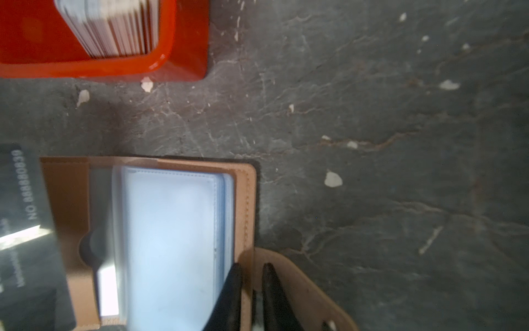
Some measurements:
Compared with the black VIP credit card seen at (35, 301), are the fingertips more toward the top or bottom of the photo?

Top.

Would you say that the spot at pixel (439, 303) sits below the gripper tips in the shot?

Yes.

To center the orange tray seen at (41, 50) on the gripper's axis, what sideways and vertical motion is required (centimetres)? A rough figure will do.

Left: 10 cm, up: 9 cm.

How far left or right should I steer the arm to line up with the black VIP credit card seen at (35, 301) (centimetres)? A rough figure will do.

Left: 10 cm.

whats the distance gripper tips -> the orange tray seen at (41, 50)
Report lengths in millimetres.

147 mm.

